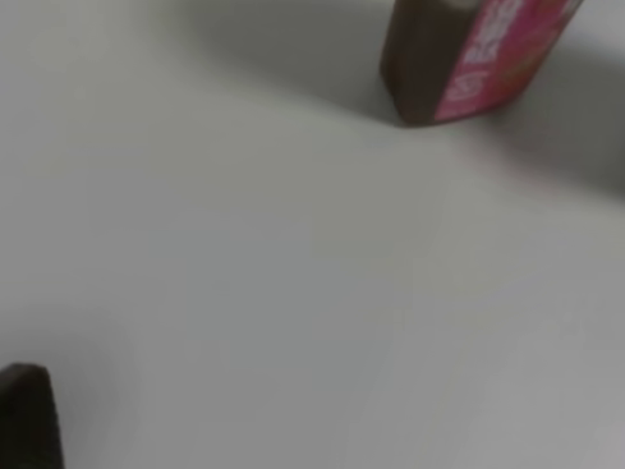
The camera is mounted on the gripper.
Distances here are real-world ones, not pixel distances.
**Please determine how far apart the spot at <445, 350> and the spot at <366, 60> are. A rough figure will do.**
118 millimetres

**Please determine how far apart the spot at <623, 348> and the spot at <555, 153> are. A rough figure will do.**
75 millimetres

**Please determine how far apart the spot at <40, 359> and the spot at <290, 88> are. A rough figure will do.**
134 millimetres

